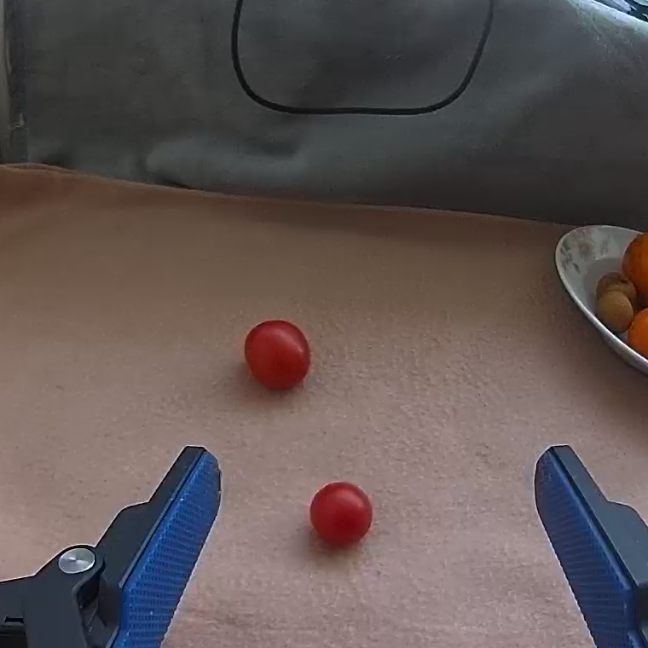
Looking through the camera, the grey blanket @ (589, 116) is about 32.4 centimetres away.
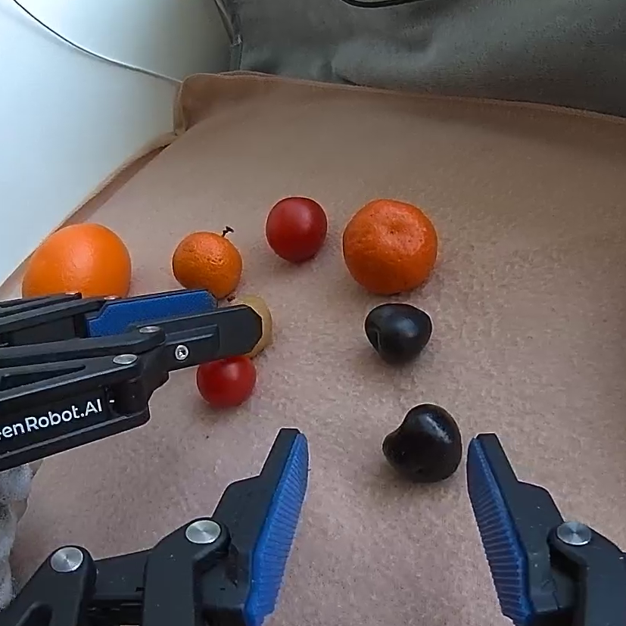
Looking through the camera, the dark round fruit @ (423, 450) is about 13.8 centimetres away.
